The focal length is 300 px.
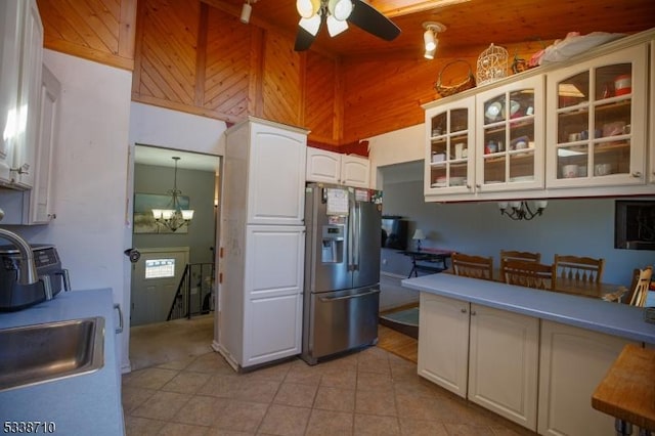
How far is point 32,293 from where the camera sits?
4.93 ft

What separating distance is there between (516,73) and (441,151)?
0.76 meters

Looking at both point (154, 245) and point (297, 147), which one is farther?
point (154, 245)

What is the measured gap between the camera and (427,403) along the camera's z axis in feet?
7.30

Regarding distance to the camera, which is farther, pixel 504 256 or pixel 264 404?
pixel 504 256

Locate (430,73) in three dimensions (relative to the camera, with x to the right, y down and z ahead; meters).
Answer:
(1.06, -1.50, 3.11)

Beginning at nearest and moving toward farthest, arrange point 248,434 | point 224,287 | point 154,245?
1. point 248,434
2. point 224,287
3. point 154,245

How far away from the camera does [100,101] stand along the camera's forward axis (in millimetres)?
2107

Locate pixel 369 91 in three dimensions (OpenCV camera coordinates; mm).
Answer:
(522, -1554, 3689)

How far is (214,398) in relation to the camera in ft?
7.31

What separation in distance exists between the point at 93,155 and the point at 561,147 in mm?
3137

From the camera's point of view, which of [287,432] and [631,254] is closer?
[287,432]

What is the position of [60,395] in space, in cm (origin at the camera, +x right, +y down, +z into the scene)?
(-70, 46, 79)

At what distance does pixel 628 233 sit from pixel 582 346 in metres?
1.27

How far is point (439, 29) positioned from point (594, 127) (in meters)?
1.46

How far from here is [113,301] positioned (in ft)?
6.22

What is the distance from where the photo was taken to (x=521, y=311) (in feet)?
5.98

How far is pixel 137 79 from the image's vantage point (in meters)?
2.63

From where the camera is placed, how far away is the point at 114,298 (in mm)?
2123

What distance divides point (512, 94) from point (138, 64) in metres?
3.06

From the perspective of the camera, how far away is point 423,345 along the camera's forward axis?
2.43 metres

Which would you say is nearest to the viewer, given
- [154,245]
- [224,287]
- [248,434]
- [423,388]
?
[248,434]

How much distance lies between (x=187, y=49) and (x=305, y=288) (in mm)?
2560
